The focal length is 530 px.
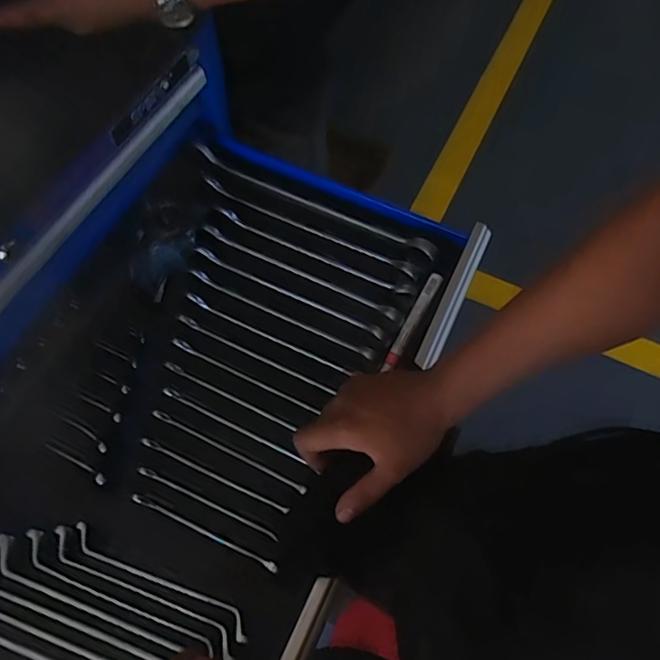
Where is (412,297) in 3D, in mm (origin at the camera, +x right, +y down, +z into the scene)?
(91, -36, 586)

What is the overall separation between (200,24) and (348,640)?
31.06 inches

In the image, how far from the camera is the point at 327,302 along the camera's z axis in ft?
1.932

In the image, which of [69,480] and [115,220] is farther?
[115,220]

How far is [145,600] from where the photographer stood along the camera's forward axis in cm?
45.2

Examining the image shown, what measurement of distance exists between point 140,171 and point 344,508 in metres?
0.464

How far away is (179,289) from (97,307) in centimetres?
9.3

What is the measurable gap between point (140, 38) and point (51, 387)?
0.371 meters

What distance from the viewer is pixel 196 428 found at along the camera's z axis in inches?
20.46

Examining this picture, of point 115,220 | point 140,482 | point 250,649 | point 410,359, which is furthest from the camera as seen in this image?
point 115,220

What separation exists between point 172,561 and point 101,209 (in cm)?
40.1

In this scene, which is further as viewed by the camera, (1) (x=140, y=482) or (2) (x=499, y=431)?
(2) (x=499, y=431)

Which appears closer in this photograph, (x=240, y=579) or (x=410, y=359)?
(x=240, y=579)

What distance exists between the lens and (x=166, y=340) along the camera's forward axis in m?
0.553

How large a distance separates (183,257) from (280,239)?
0.376ft

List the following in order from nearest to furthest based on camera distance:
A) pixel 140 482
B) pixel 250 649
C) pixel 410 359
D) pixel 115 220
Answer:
pixel 250 649 → pixel 140 482 → pixel 410 359 → pixel 115 220

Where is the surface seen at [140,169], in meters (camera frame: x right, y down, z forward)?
(-0.229, -0.194, 0.639)

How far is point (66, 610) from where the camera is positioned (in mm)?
444

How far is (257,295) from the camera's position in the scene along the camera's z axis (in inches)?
23.31

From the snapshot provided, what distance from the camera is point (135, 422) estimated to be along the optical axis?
0.516m

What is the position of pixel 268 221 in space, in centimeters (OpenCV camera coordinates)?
(-7.4, -13.1, 63.5)

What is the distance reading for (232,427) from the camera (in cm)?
52.3

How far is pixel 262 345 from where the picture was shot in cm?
56.4
